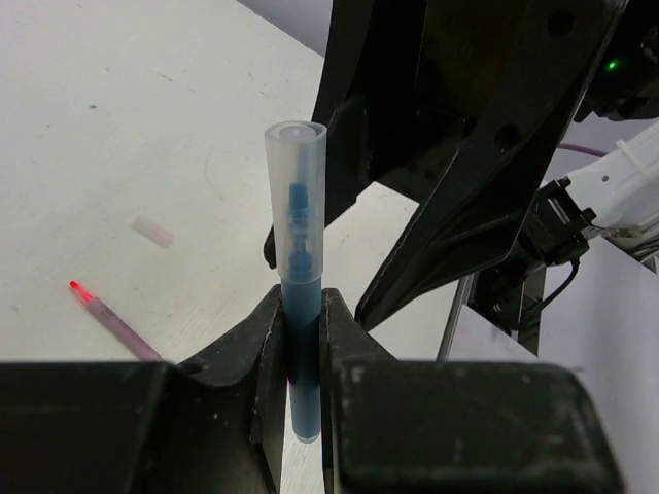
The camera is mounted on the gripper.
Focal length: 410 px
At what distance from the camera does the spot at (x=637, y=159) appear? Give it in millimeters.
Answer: 404 mm
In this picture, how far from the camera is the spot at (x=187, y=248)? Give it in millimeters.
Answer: 403 mm
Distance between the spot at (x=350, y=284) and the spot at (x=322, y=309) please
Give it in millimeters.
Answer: 340 mm
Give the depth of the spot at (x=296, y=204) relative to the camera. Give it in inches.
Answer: 3.5 in
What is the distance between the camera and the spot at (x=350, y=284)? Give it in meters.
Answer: 0.456 m
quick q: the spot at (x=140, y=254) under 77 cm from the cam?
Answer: Yes
